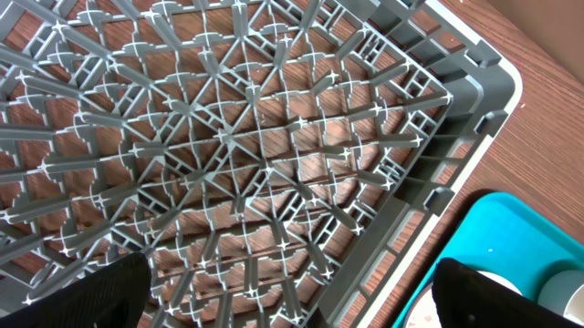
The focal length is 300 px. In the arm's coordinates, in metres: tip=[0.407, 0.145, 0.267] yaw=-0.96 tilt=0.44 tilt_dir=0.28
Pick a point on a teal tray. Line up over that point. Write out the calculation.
Teal tray: at (507, 242)
Where the gripper would land: (258, 183)
Error right in the image ≈ 0.351 m
Error up in the image ≈ -0.087 m
Image right, in the arm's axes = (cos(yaw), sin(yaw)) = (cos(-0.96), sin(-0.96)) = (0.574, -0.819)
Image up, in the arm's axes = (-sin(yaw), cos(yaw)) = (0.819, 0.574)
Move = error right × image right + error up × image up = 0.351 × (0.574, -0.819) + (-0.087) × (0.819, 0.574) = (0.130, -0.337) m
Target = tip + move = (0.407, 0.145) + (0.130, -0.337) = (0.537, -0.192) m
Distance to move = √(0.130² + (-0.337)²) = 0.361 m
Lined up before moving (within 0.02 m)? 0.361 ≥ 0.02, so no
